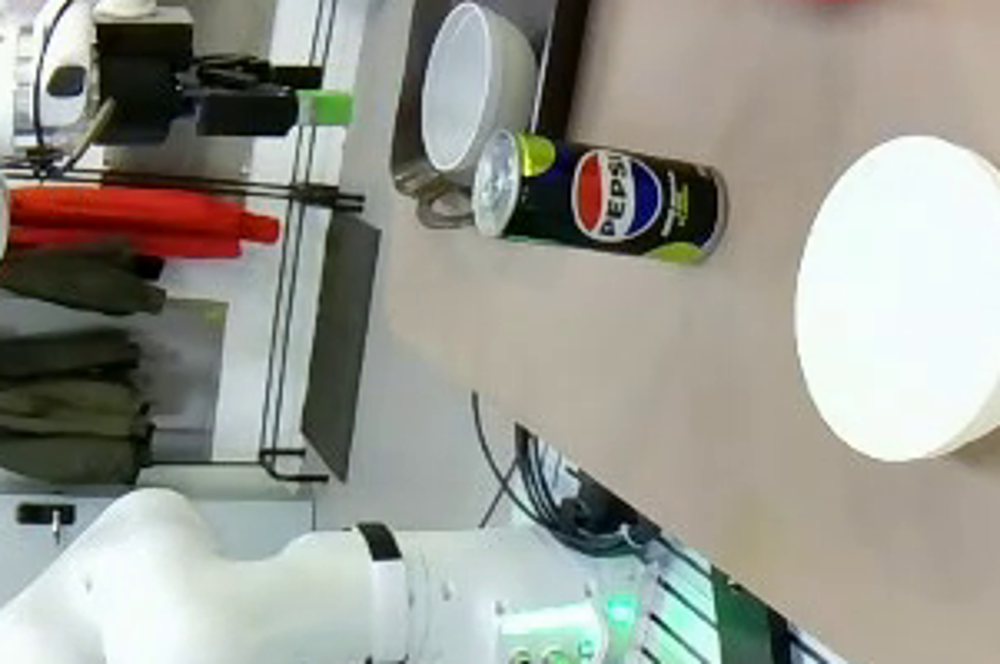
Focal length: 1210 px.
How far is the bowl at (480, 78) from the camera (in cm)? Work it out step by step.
Real size ≈ 11.3 cm
Edge pixels: (464, 181), (492, 10)
Size in pixels = √((492 − 464)² + (181 − 10)²) = 173 px
Depth = focal length × real size / size in pixels = 1210 × 11.3 / 173 = 79.0 cm
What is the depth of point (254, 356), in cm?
398.1
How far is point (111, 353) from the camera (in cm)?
370.9
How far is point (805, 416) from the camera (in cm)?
53.2
